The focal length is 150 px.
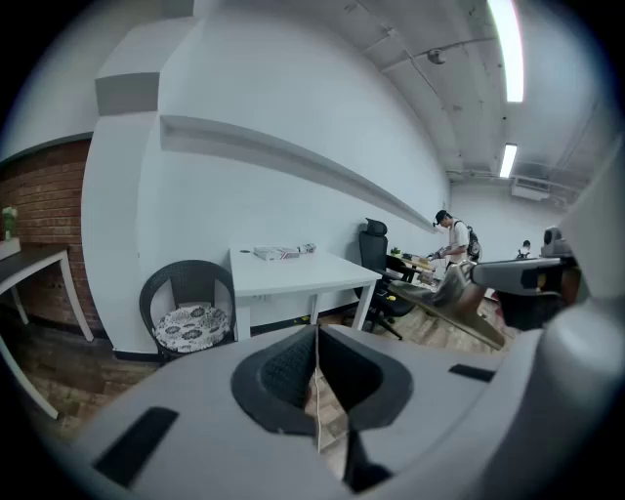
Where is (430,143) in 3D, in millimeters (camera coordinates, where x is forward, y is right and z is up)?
(2016, 2247, 2069)

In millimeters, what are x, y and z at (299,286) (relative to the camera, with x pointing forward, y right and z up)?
(560, -56, -143)

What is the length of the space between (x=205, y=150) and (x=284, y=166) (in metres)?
0.542

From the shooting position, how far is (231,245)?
3.034ft

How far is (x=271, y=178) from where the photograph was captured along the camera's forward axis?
0.957 metres

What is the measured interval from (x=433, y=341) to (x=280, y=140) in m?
2.414

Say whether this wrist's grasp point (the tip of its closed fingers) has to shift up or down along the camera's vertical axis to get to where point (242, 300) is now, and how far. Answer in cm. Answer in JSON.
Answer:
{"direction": "down", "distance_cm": 12.2}

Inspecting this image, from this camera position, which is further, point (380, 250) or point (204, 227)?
point (380, 250)

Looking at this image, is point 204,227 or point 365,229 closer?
point 204,227

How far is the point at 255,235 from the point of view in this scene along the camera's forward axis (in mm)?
997

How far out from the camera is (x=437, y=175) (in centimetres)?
247.5

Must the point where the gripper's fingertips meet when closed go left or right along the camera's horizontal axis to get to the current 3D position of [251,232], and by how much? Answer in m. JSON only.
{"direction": "left", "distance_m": 0.441}

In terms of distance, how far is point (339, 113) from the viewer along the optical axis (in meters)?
0.915

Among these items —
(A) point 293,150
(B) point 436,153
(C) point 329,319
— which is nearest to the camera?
(A) point 293,150

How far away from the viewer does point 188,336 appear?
1.765 feet

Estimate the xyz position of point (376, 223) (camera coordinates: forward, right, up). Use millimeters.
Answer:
(1509, 680, 292)

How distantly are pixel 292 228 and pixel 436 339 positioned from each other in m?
2.057

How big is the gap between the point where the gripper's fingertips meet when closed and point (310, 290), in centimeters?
50.1

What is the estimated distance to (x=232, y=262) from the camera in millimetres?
672

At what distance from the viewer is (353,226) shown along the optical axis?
150.1 cm

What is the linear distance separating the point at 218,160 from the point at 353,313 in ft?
6.507

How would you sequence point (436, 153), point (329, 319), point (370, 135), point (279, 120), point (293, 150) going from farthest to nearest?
point (436, 153) > point (329, 319) > point (370, 135) > point (293, 150) > point (279, 120)

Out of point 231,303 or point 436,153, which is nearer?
point 231,303

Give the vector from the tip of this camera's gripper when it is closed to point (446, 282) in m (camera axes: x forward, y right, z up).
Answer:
(0.037, 0.161, 0.012)

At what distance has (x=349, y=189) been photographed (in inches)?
53.49

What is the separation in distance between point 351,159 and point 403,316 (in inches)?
80.33

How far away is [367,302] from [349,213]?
881 millimetres
